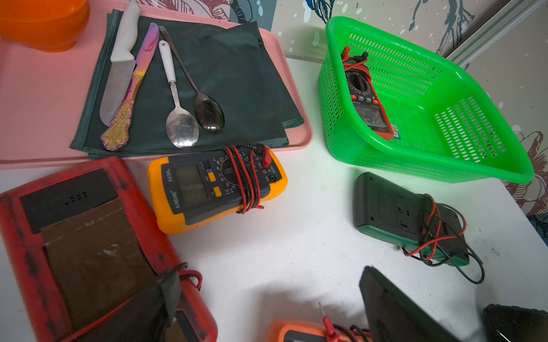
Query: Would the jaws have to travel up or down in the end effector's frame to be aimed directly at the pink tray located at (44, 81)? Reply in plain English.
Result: It's up.
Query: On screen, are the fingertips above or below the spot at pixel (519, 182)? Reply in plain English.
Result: The fingertips appear below the spot at pixel (519, 182) in the photo.
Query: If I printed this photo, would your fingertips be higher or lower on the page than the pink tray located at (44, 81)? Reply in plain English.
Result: The fingertips are lower in the photo.
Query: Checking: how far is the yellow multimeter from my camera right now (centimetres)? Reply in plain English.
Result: Estimated at 18.9 cm.
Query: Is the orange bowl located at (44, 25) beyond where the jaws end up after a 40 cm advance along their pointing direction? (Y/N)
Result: N
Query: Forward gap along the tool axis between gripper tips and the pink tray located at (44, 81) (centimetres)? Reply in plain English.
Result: Around 18.1 cm to go.
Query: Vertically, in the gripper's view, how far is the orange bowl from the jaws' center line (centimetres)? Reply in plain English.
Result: Jog 12.3 cm up.
